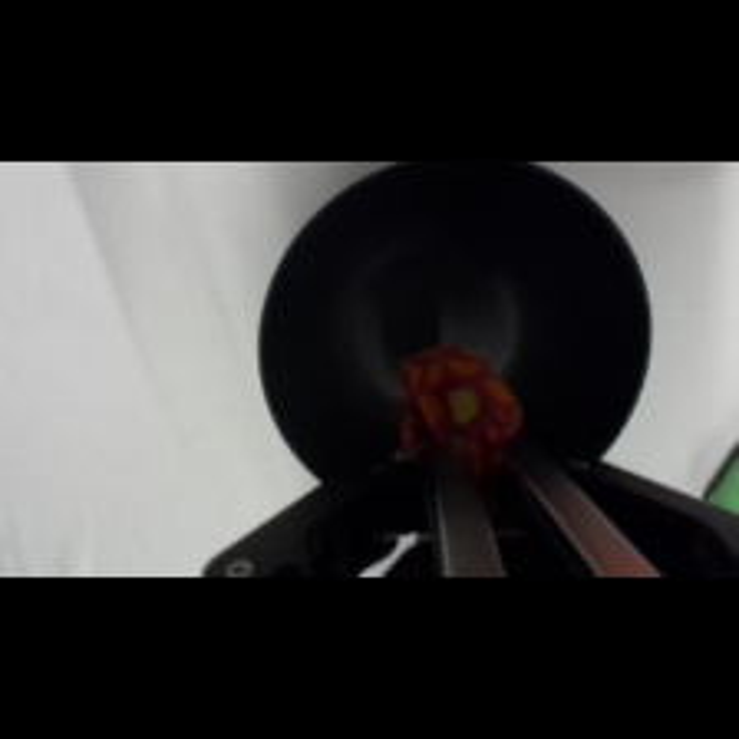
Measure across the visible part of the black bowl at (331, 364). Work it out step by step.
Real span: about 16.8 cm
Edge pixels: (261, 330), (646, 302)
Span in the image = sqrt((646 - 261)^2 + (330 - 302)^2) = 386 px
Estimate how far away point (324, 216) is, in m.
0.17
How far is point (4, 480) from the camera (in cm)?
28.1
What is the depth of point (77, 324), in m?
0.25
